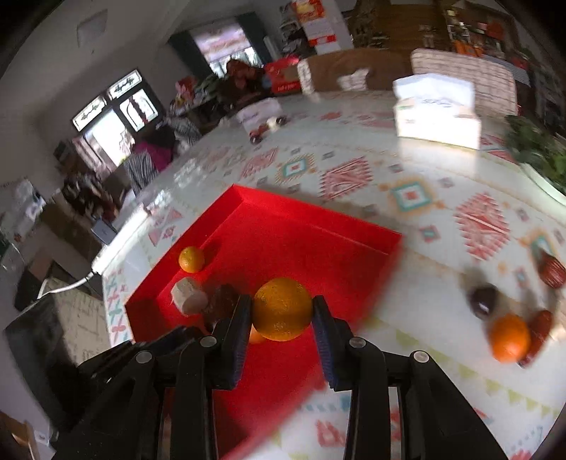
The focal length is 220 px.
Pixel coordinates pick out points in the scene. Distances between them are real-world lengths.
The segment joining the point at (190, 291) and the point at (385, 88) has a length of 86 centimetres.
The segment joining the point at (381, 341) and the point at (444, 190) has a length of 18 centimetres.
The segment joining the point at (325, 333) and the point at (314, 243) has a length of 14 centimetres.
